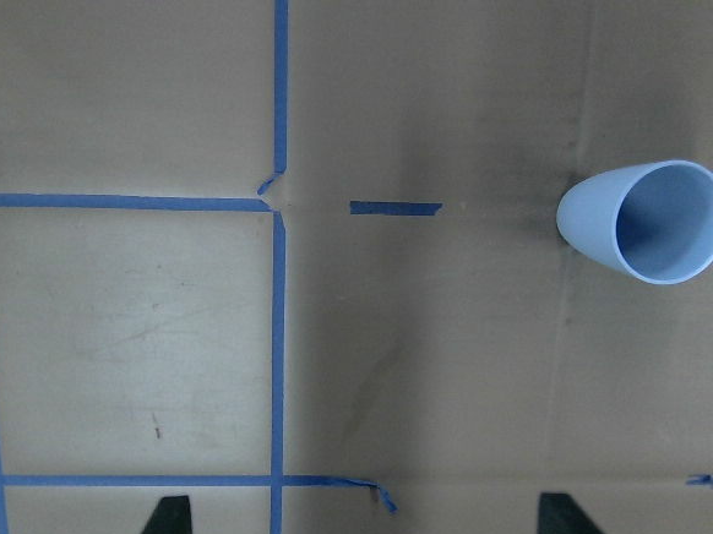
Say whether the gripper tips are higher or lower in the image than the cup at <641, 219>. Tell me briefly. The gripper tips are lower in the image.
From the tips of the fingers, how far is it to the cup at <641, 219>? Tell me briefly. Measured at the fingertips, my distance to the cup at <641, 219> is 37.9 centimeters.
